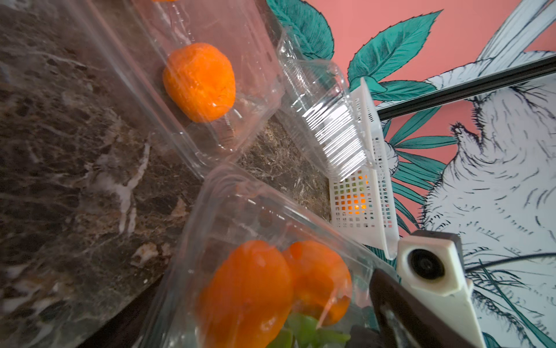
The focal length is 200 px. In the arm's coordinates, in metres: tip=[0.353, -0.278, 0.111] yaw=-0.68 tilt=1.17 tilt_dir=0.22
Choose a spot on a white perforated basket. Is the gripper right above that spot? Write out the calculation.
White perforated basket: at (356, 195)
Going straight down, the gripper lands at: (170, 266)
Offset right in the picture ≈ 0.317 m
Offset up in the picture ≈ 0.098 m
Picture right, in the arm's axes = (cos(yaw), sin(yaw)) = (cos(-0.68), sin(-0.68)) = (0.778, -0.629)
Picture up, in the arm's axes = (-sin(yaw), cos(yaw)) = (0.629, 0.778)
Move = offset right × picture right + offset up × picture up = 0.317 × (0.778, -0.629) + 0.098 × (0.629, 0.778) = (0.308, -0.123) m
New position = tip + move = (0.353, -0.278) + (0.308, -0.123) = (0.661, -0.401) m
Length of the move = √(0.308² + (-0.123)²) = 0.332 m
Lined up (within 0.02 m)? 0.332 ≥ 0.02, so no
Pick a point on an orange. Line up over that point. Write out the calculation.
Orange: at (197, 75)
Going straight down, the gripper lands at: (170, 266)
Offset right in the picture ≈ -0.025 m, after correcting for the viewing angle (in raw pixels, the point is right of the landing spot)
Offset up in the picture ≈ 0.124 m
Picture right, in the arm's axes = (cos(yaw), sin(yaw)) = (cos(-0.68), sin(-0.68)) = (0.778, -0.629)
Picture up, in the arm's axes = (-sin(yaw), cos(yaw)) = (0.629, 0.778)
Move = offset right × picture right + offset up × picture up = -0.025 × (0.778, -0.629) + 0.124 × (0.629, 0.778) = (0.059, 0.112) m
New position = tip + move = (0.353, -0.278) + (0.059, 0.112) = (0.412, -0.166) m
Length of the move = √(0.059² + 0.112²) = 0.127 m
Lined up already (within 0.02 m)? 0.127 ≥ 0.02, so no
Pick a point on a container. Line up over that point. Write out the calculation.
Container: at (137, 30)
Going straight down, the gripper lands at: (170, 266)
Offset right in the picture ≈ -0.057 m
Offset up in the picture ≈ 0.162 m
Picture right, in the arm's axes = (cos(yaw), sin(yaw)) = (cos(-0.68), sin(-0.68)) = (0.778, -0.629)
Picture up, in the arm's axes = (-sin(yaw), cos(yaw)) = (0.629, 0.778)
Move = offset right × picture right + offset up × picture up = -0.057 × (0.778, -0.629) + 0.162 × (0.629, 0.778) = (0.058, 0.162) m
New position = tip + move = (0.353, -0.278) + (0.058, 0.162) = (0.411, -0.116) m
Length of the move = √(0.058² + 0.162²) = 0.172 m
Lined up already (within 0.02 m)? 0.172 ≥ 0.02, so no
